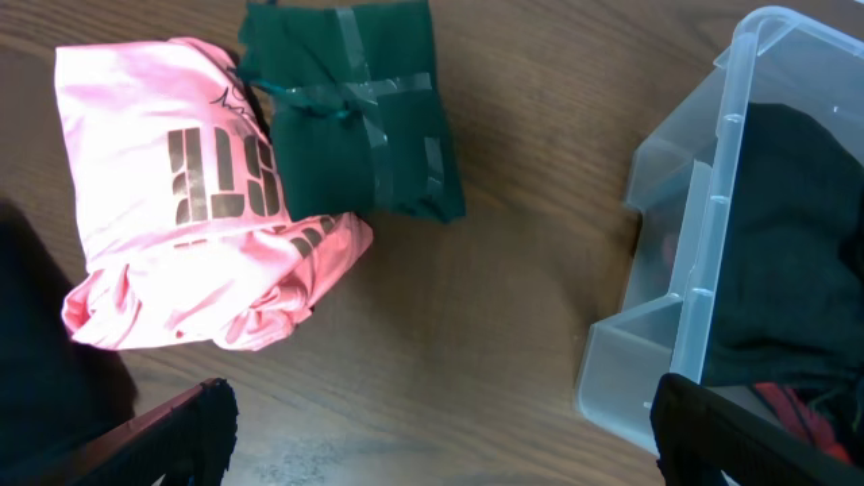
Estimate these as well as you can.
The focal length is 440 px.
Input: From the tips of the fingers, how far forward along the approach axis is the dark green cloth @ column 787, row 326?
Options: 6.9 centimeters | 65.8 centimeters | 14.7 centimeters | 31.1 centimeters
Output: 14.7 centimeters
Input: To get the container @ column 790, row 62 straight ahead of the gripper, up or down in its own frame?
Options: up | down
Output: up
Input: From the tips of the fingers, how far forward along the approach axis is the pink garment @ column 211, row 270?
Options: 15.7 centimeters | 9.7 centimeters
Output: 15.7 centimeters
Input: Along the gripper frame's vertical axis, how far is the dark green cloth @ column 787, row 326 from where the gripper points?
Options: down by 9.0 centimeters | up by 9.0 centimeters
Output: down by 9.0 centimeters
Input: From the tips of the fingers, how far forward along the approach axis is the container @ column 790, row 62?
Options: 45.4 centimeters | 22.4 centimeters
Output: 22.4 centimeters
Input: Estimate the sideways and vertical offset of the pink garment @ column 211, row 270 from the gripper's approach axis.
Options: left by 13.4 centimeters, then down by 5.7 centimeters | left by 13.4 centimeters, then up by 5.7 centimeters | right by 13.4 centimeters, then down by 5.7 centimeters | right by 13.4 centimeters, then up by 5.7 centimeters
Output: left by 13.4 centimeters, then down by 5.7 centimeters
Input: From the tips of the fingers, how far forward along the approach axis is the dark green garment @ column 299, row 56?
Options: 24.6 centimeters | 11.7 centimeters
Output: 24.6 centimeters
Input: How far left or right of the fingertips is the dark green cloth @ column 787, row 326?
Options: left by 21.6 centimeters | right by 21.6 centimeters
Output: right by 21.6 centimeters
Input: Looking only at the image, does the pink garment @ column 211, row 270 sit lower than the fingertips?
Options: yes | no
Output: no
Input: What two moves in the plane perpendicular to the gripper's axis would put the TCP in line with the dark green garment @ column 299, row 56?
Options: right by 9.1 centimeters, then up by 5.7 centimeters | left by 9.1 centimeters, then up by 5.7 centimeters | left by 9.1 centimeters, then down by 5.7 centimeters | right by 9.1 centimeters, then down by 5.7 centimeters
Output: left by 9.1 centimeters, then up by 5.7 centimeters
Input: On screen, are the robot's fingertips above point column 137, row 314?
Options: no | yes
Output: no
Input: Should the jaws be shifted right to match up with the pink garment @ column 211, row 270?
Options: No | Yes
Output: No
